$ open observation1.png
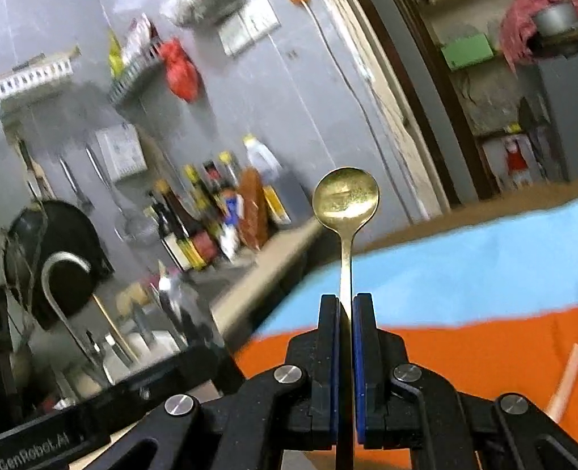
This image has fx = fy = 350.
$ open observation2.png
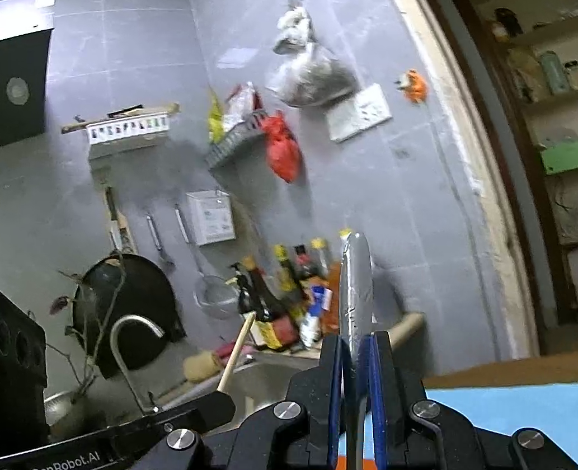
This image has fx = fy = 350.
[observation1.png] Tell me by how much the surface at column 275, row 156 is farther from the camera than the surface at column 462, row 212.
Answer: 45.3 centimeters
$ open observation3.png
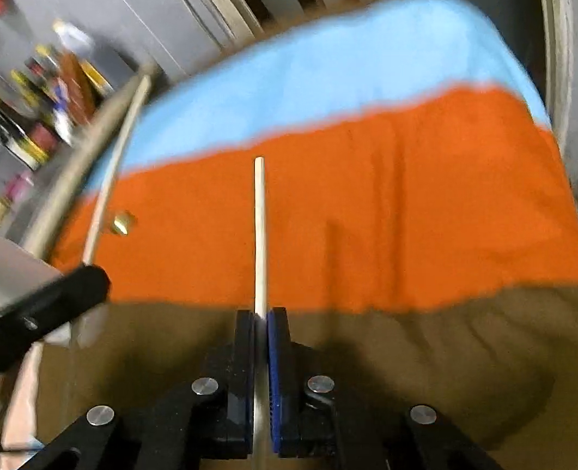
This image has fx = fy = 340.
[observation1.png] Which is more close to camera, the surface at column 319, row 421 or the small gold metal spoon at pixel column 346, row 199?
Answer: The surface at column 319, row 421
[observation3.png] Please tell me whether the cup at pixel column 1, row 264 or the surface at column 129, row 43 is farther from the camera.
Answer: The surface at column 129, row 43
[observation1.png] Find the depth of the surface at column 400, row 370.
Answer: 8.1 centimeters
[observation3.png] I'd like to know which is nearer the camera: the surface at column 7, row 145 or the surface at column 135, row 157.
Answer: The surface at column 135, row 157
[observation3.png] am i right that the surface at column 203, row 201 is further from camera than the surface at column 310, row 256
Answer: Yes
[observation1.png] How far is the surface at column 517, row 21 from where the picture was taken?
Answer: 108.0 centimeters
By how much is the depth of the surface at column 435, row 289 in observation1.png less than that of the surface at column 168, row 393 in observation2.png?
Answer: 51.9 centimeters
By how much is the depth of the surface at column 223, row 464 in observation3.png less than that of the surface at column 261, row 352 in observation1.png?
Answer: 29.0 centimeters
